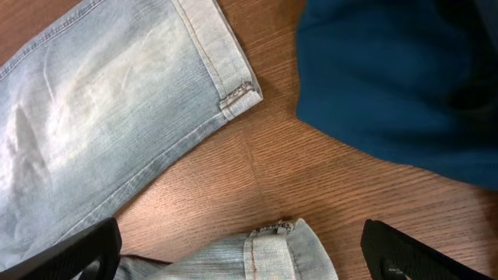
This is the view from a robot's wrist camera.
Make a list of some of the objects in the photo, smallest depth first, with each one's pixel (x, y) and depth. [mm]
dark blue cloth: [377, 77]; 187 mm
light blue denim jeans: [98, 104]; 266 mm

